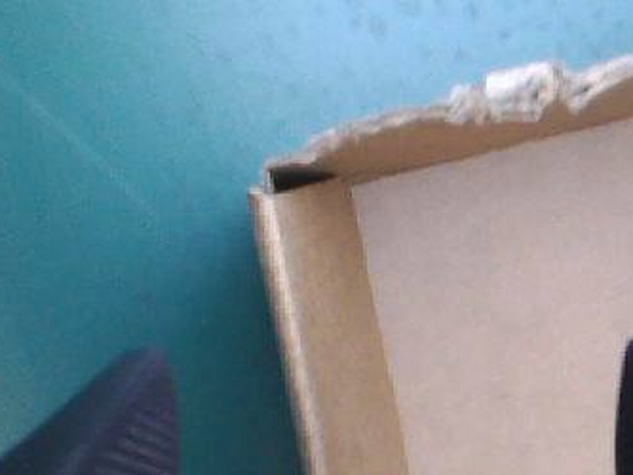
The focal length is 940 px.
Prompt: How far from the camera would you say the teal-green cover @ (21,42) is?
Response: approx. 25.9 cm

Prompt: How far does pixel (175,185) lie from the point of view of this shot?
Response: approx. 26.3 cm

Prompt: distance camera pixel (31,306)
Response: approx. 26.4 cm

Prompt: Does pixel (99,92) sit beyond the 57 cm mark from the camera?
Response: no

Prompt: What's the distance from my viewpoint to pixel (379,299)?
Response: approx. 26.8 cm

